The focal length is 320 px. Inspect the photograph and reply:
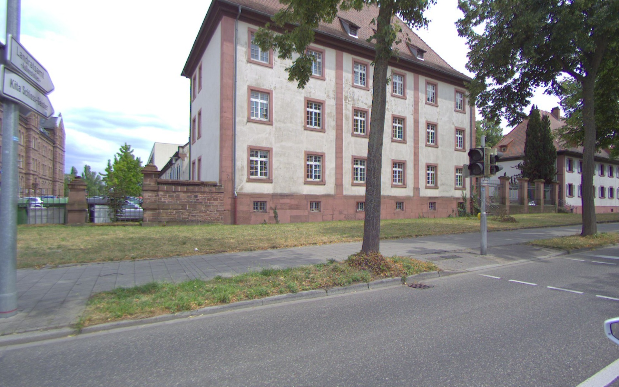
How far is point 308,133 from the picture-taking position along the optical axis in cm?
2029

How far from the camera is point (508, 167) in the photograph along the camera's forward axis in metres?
43.3

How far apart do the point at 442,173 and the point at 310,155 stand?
11505 millimetres

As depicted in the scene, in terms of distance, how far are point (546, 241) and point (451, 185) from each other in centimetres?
1770

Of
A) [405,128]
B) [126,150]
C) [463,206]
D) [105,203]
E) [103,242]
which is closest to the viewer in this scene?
[103,242]

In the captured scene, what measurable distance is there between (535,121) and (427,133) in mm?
19375

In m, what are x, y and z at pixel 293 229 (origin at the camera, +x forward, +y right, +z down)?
(12.48, -0.72, 1.26)

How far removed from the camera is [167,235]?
10371 mm

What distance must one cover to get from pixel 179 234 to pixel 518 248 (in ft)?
36.0

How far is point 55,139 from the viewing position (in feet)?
242

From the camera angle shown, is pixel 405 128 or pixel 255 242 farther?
pixel 405 128

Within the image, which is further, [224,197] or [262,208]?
[262,208]

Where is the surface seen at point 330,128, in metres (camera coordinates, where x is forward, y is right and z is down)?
(21.20, 1.25, -4.30)

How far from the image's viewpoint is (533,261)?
8173 mm

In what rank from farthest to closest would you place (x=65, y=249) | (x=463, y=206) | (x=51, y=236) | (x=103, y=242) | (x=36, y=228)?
(x=463, y=206) → (x=36, y=228) → (x=51, y=236) → (x=103, y=242) → (x=65, y=249)

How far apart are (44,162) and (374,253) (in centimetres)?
8483

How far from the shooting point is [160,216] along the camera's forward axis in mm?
15670

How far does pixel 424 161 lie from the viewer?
85.0ft

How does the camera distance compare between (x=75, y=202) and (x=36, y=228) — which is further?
(x=75, y=202)

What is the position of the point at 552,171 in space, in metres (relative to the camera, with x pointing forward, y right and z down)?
(36.80, 27.86, -2.72)

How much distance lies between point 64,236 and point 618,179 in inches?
2620

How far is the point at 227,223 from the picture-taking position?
1499 cm

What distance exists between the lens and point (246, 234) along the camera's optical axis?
35.8 ft
